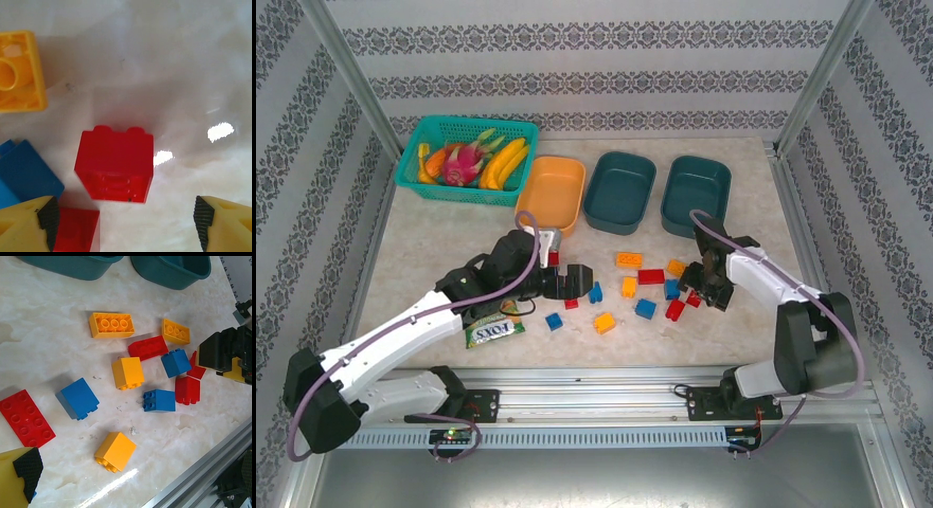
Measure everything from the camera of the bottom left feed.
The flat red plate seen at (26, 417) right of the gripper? No
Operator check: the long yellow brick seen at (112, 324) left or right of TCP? Left
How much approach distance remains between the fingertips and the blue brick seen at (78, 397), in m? 0.142 m
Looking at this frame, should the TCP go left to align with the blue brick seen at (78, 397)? Yes
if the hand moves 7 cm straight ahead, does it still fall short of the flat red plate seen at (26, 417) Yes
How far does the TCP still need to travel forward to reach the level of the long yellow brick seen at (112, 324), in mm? 255 mm
